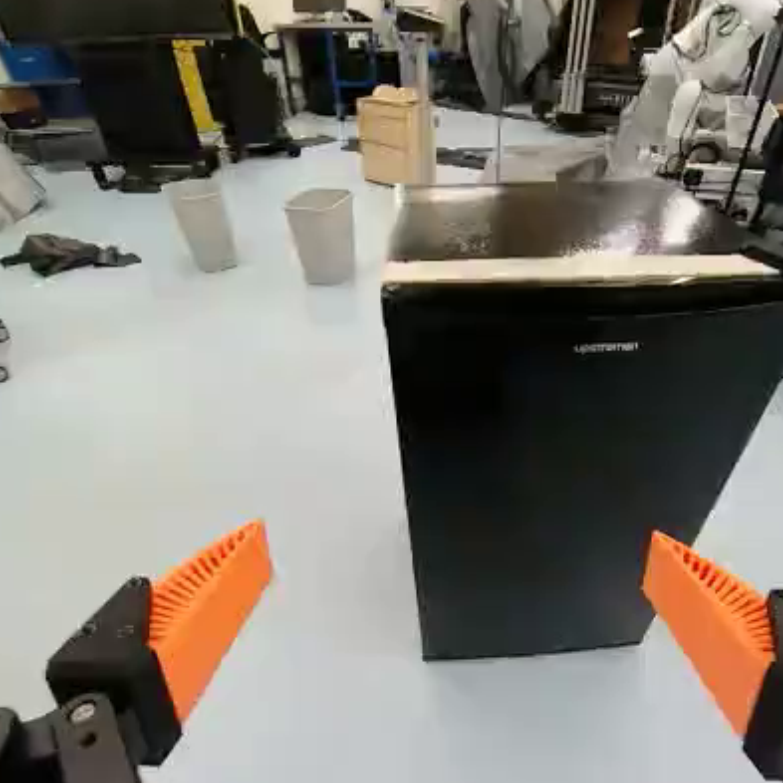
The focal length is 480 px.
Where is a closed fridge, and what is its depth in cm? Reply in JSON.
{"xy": [576, 433], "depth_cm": 59.1}
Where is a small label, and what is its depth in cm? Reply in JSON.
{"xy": [606, 349], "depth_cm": 51.4}
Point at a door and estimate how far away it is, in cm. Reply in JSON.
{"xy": [542, 534], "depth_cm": 72.3}
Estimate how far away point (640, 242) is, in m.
0.584
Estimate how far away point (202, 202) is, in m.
2.170
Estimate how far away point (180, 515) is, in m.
1.231
